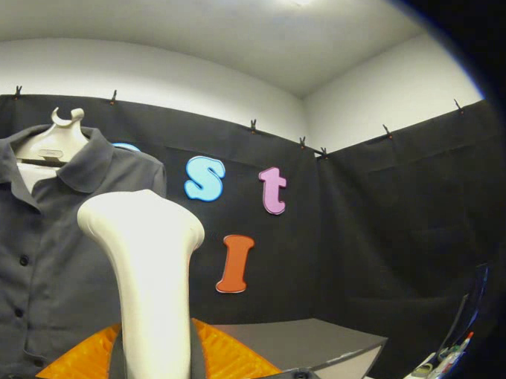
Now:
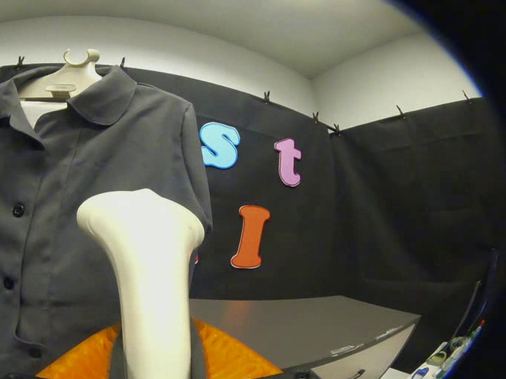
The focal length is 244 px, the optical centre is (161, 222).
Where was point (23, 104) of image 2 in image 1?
[20, 167]
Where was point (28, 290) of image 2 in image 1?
[33, 318]
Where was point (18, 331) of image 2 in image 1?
[26, 347]
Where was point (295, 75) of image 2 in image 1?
[285, 96]
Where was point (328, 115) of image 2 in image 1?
[316, 137]
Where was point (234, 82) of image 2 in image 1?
[222, 110]
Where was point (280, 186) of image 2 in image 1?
[264, 215]
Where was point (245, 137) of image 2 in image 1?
[230, 168]
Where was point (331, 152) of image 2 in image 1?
[317, 177]
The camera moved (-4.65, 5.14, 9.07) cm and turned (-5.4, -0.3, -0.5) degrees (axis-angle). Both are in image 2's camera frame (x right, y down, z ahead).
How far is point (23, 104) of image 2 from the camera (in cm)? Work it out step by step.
In image 1: (20, 167)
Lens distortion: too large to triangulate
Depth ≈ 28.2 cm
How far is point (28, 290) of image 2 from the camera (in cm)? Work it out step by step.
In image 1: (33, 318)
Lens distortion: too large to triangulate
Depth ≈ 23.8 cm
